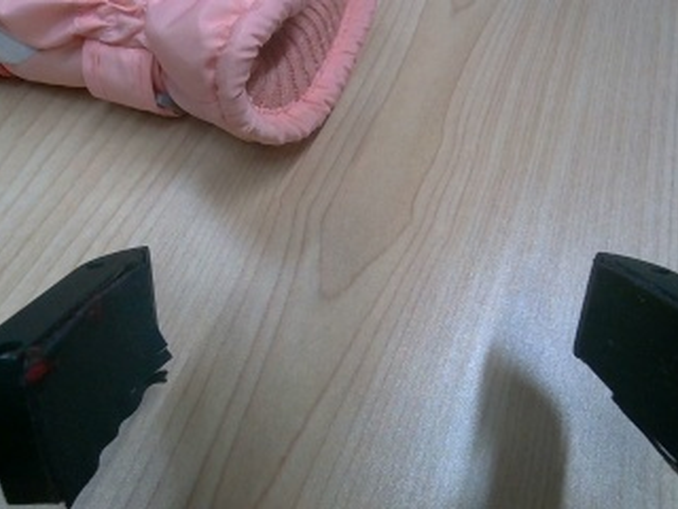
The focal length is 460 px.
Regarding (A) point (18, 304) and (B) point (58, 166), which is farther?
(B) point (58, 166)

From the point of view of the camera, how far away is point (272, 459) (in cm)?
9.6

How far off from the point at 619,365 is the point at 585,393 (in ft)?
0.09

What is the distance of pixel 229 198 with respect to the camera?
0.419ft

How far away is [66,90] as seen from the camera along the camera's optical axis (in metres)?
0.15

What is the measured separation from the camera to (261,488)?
93mm

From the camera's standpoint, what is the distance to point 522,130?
5.69 inches

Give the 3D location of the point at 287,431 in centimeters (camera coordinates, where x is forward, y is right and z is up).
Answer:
(9.8, -1.1, -3.8)

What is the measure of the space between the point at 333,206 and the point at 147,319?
6.0cm

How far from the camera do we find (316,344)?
0.11m

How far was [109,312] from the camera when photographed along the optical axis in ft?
0.24

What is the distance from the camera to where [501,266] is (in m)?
0.12

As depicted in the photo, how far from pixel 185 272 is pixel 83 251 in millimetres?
28

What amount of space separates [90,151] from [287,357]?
0.286ft

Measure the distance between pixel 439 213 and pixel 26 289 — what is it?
10.9cm

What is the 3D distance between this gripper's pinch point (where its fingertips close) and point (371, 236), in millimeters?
16

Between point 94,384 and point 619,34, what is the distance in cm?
19.9

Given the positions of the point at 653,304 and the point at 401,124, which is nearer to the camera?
the point at 653,304

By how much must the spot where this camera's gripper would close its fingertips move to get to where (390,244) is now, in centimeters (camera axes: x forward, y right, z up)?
(0.9, 0.8, 1.0)

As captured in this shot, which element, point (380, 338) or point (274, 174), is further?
point (274, 174)

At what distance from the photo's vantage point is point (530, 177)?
0.14 m

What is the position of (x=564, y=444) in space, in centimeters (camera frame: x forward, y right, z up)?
(9.9, 4.8, -4.1)

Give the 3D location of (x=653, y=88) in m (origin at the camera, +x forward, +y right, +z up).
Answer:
(0.156, 0.105, 0.056)

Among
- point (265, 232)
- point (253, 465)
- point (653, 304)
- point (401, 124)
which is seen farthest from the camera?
point (401, 124)

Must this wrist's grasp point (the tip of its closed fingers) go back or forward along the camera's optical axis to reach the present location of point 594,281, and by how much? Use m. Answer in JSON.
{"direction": "back", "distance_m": 0.028}

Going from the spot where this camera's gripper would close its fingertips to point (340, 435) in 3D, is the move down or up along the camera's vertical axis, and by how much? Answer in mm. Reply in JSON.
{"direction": "down", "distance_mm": 31}

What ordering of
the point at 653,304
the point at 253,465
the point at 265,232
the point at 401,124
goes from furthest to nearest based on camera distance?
the point at 401,124
the point at 265,232
the point at 253,465
the point at 653,304
